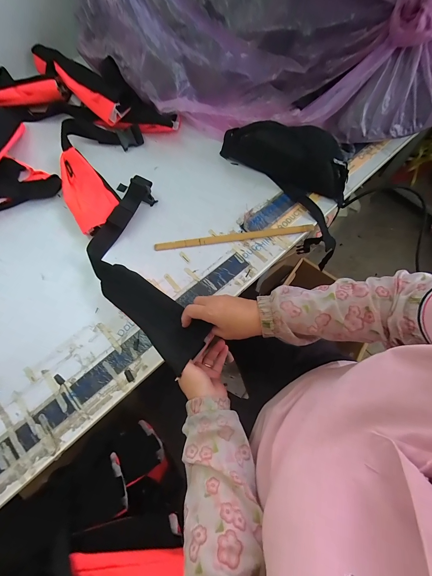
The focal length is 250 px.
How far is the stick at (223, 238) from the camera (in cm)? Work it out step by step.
Edges: (154, 247), (313, 227)
Real span ≈ 34.4 cm
Span in pixels = sqrt((313 - 154)^2 + (247 - 227)^2) = 160 px
Distance = focal length * real span / span in pixels = 250 * 34.4 / 160 = 53.8 cm
